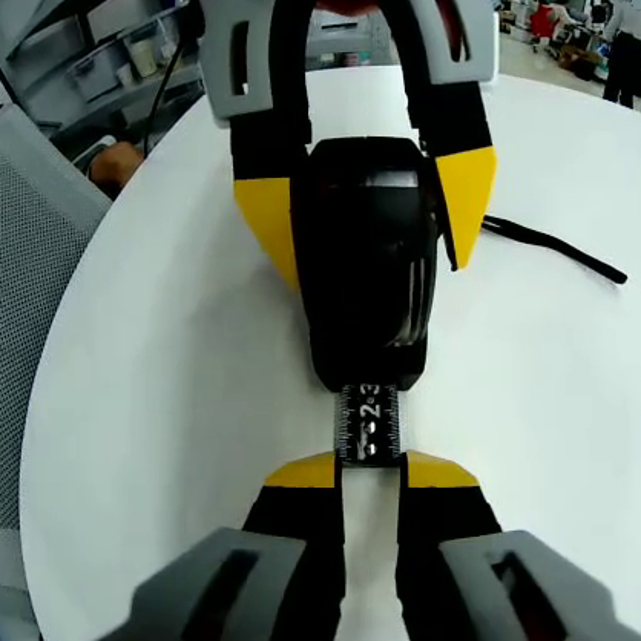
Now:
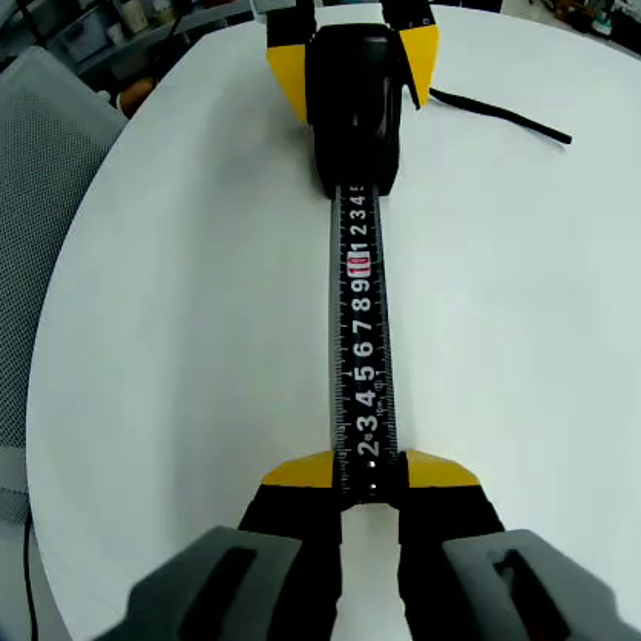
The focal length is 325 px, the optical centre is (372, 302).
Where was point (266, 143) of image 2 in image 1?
[254, 283]
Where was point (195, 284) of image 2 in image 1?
[177, 479]
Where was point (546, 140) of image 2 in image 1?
[597, 278]
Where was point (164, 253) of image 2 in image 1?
[140, 425]
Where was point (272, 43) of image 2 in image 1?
[240, 173]
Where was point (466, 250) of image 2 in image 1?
[500, 467]
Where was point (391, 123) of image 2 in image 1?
[419, 317]
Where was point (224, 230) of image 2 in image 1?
[205, 415]
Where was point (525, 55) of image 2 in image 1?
[560, 138]
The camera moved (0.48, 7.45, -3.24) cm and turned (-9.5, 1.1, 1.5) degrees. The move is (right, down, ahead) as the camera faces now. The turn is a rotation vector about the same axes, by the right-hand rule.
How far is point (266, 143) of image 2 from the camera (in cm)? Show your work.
Same point in image 1: (254, 283)
Lens distortion: too large to triangulate
Estimated depth ≈ 20.0 cm
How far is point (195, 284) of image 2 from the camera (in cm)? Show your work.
Same point in image 1: (177, 479)
Lens distortion: too large to triangulate
Estimated depth ≈ 15.7 cm
